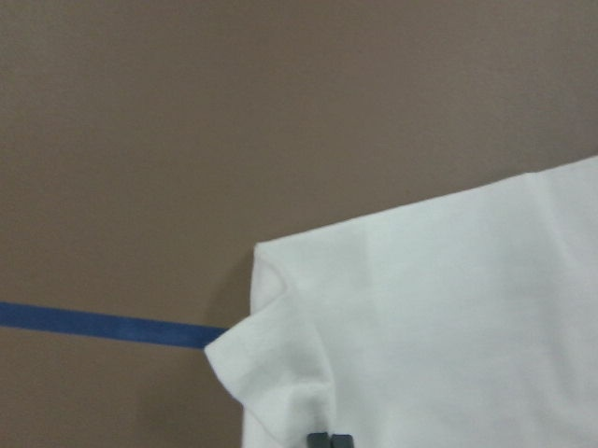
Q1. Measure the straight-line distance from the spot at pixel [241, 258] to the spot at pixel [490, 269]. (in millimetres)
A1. 121 millimeters

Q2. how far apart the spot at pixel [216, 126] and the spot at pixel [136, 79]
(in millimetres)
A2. 46 millimeters

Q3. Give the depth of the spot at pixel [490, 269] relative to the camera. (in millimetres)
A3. 213 millimeters

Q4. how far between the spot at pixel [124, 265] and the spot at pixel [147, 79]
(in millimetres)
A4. 92 millimeters

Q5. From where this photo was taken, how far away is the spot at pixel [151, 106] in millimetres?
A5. 212 millimeters

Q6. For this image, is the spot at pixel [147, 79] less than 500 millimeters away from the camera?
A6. yes

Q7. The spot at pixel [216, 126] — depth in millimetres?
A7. 213 millimeters

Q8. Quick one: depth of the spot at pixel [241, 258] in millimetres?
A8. 200 millimeters

